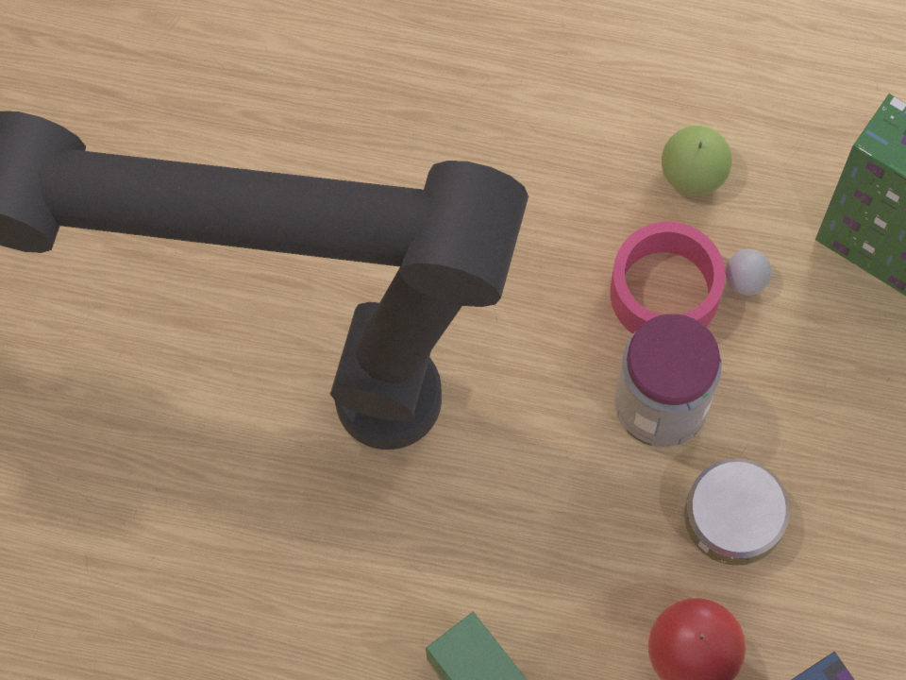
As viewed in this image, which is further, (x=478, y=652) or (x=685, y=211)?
(x=685, y=211)

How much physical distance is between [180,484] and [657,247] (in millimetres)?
460

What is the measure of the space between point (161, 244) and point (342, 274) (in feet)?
0.53

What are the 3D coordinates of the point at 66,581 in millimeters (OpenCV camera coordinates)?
(-323, 202, 1810)

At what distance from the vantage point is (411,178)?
1926 millimetres

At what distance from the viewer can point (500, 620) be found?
1796 mm

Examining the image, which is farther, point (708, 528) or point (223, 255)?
point (223, 255)

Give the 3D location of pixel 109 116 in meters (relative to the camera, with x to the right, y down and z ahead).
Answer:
(-0.309, -0.201, 1.949)

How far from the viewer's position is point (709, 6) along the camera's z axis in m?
1.98

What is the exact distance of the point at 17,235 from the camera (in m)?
1.50

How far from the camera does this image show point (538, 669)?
178.2 cm

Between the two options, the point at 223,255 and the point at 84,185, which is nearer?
the point at 84,185

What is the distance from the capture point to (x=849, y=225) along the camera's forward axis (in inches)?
72.23

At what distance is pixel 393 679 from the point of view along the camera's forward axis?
70.09 inches

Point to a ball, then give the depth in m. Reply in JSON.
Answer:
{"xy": [748, 272], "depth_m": 1.853}

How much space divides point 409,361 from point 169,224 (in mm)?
268

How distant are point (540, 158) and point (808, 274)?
258 millimetres

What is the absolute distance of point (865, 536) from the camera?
71.47 inches
